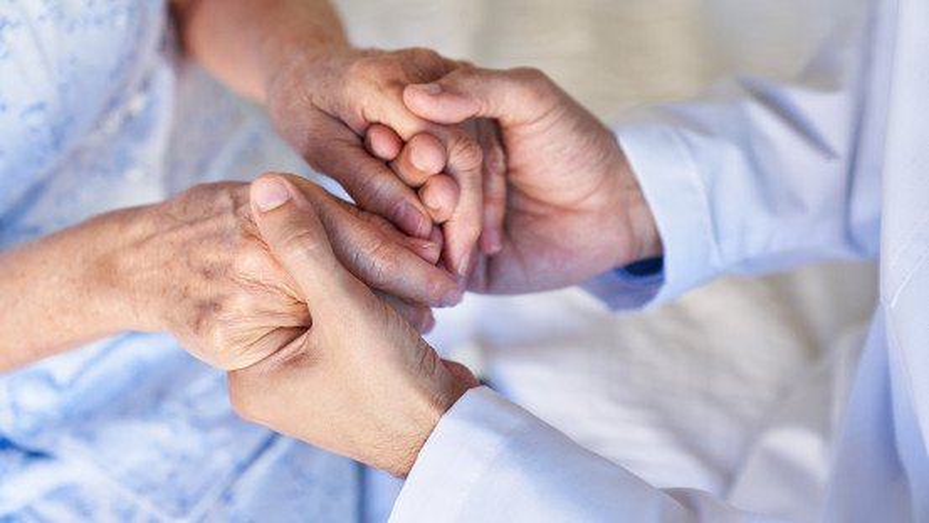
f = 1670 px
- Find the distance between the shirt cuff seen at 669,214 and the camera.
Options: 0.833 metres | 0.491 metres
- 0.833 metres
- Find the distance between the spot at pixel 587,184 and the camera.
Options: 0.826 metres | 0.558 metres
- 0.826 metres
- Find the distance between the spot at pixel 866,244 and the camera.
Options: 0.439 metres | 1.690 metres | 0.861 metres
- 0.861 metres
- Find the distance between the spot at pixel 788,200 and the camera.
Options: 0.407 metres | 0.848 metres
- 0.848 metres
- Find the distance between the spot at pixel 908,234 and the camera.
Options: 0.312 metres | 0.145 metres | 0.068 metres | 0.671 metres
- 0.671 metres
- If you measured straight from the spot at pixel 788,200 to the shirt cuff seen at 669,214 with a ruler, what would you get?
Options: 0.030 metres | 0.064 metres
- 0.064 metres
